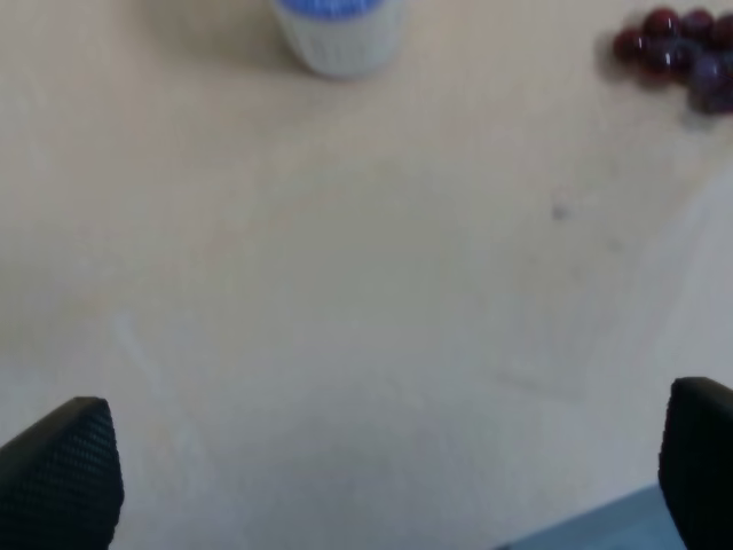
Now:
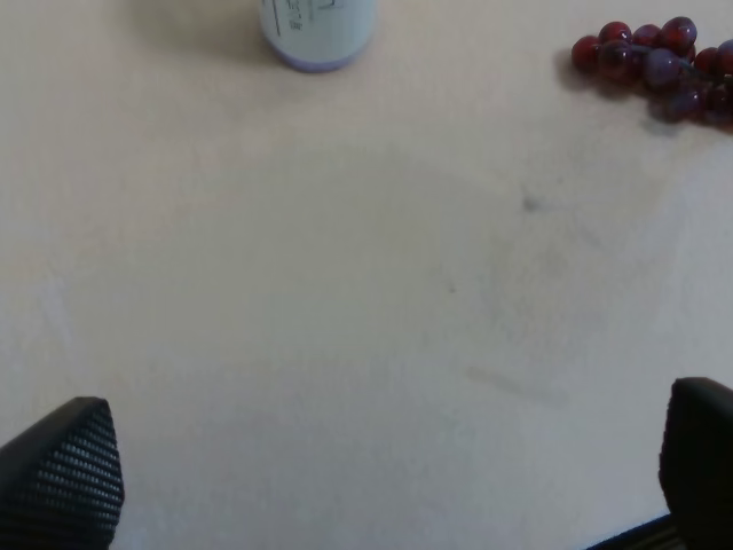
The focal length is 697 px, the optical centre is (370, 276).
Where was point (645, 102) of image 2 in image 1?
[685, 91]
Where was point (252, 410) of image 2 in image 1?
[311, 423]
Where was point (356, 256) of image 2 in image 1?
[394, 277]
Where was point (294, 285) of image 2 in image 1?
[339, 309]
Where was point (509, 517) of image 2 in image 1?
[527, 498]
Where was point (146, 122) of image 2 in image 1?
[180, 147]
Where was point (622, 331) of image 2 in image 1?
[636, 336]
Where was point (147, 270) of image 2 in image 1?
[204, 303]
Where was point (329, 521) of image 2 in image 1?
[381, 508]
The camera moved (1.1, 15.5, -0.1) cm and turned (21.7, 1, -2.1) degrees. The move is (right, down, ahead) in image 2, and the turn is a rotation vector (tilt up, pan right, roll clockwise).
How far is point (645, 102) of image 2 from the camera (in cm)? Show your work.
In image 1: (685, 91)
Lens distortion: small
Without the rotation = (685, 91) rotated by (-21.7, -1, 2.1) degrees = (665, 371)
Shift in y = 371 - 102 = 269 px
Pixels from centre = 371 - 276 = 95 px
Depth = (focal length * move down - pixels from centre * move ahead) / shift = (697 * 15.5 - 95 * (-0.1)) / 269 = (10803.5 - (-9.5)) / 269 = 10813 / 269 = 40.2 cm
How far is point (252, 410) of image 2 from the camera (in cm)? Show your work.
In image 1: (311, 423)
Lens distortion: small
Without the rotation = (311, 423) rotated by (-21.7, -1, 2.1) degrees = (275, 737)
Shift in y = 737 - 410 = 327 px
Pixels from centre = 737 - 276 = 461 px
Depth = (focal length * move down - pixels from centre * move ahead) / shift = (697 * 15.5 - 461 * (-0.1)) / 327 = (10803.5 - (-46.1)) / 327 = 10849.6 / 327 = 33.2 cm
